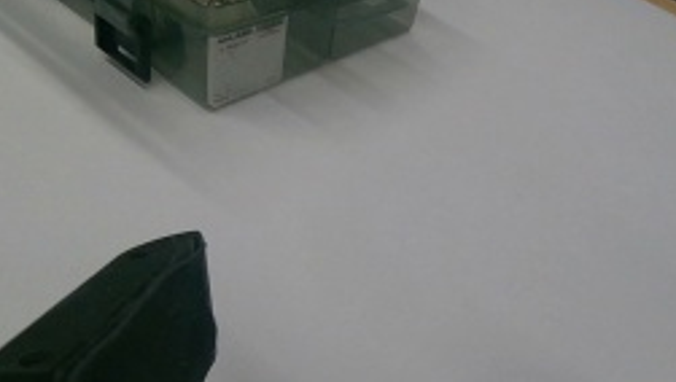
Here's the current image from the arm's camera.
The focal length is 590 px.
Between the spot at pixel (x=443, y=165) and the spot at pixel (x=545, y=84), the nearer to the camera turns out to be the spot at pixel (x=443, y=165).
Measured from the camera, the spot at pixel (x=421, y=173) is 21.6 cm away.
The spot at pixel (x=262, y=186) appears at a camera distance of 20.0 cm.
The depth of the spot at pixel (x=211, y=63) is 20.8 cm.
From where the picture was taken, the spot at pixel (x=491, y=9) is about 33.4 cm away.
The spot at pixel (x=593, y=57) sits 31.3 cm from the camera.
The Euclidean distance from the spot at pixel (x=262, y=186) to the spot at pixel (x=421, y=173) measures 5.8 cm.
